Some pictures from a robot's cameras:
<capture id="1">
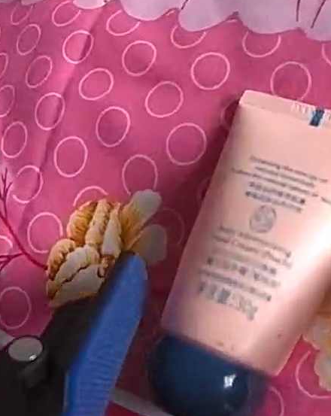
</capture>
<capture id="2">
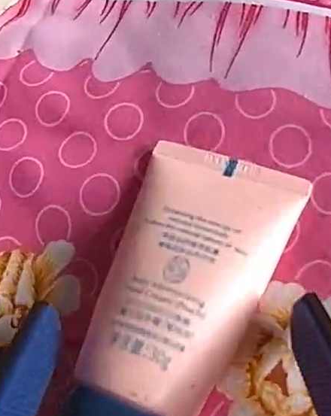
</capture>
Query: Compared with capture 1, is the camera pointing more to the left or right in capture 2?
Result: right
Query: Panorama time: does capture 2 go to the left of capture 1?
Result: no
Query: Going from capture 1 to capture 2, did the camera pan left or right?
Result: right
